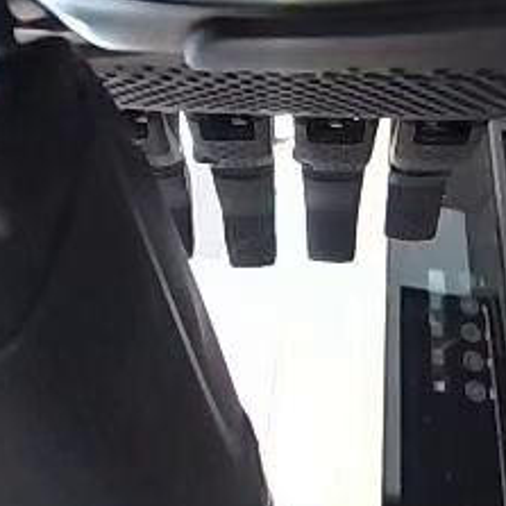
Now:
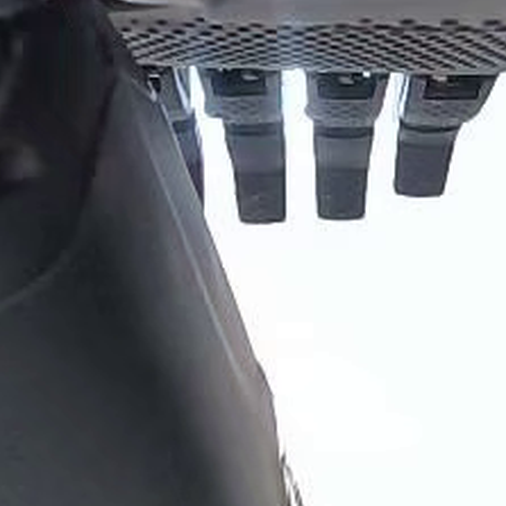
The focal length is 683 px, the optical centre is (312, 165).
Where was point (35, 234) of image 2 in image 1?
on the gripper
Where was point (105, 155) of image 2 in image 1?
on the gripper
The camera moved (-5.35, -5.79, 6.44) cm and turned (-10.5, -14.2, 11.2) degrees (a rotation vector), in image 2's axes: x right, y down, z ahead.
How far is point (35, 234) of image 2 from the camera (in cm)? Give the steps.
Same point in image 1: it moves with the camera, so can't triangulate
Depth by eye: about 5.3 cm
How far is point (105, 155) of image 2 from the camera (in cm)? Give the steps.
Same point in image 1: it moves with the camera, so can't triangulate
Depth by eye: about 5.9 cm
